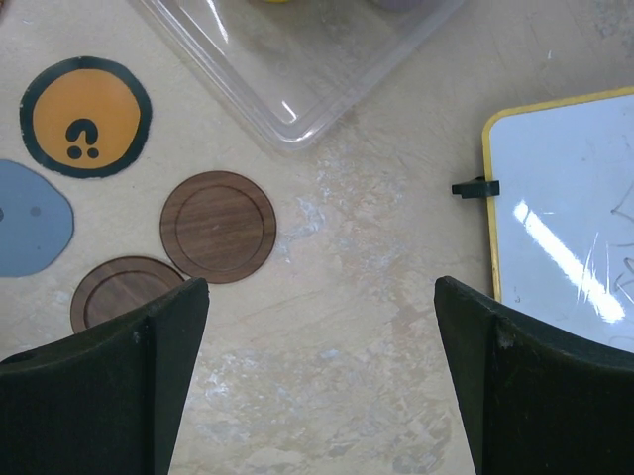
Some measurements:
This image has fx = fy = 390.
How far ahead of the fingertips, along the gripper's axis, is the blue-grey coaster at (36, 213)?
4.4 in.
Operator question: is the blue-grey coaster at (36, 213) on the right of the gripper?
No.
